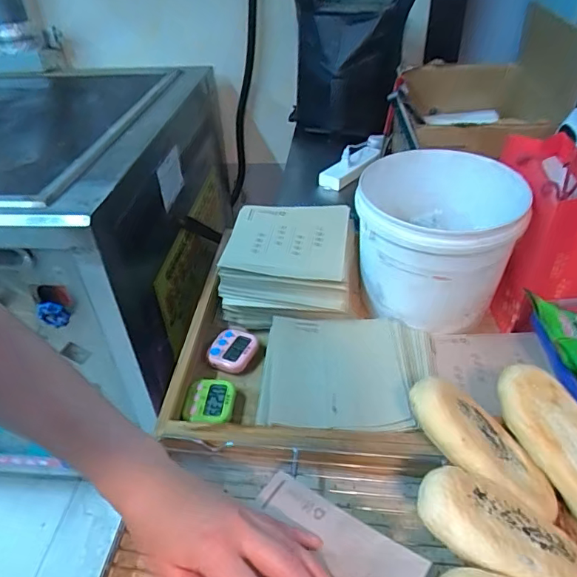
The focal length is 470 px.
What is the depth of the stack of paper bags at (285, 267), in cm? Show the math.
Opposite edges: (217, 267), (350, 267)
Physical span ≈ 20.0 cm
Span in pixels = 350 - 217 = 133 px
Distance = focal length × physical span / span in pixels = 470 × 20.0 / 133 = 70.7 cm
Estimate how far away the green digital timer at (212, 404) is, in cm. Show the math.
Opposite edges: (184, 401), (235, 401)
Physical span ≈ 6.1 cm
Span in pixels = 235 - 184 = 51 px
Distance = focal length × physical span / span in pixels = 470 × 6.1 / 51 = 56.2 cm
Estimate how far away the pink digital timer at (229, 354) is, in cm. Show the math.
Opposite edges: (244, 331), (220, 370)
Physical span ≈ 6.3 cm
Span in pixels = √((244 - 220)² + (370 - 331)²) = 46 px
Distance = focal length × physical span / span in pixels = 470 × 6.3 / 46 = 64.4 cm
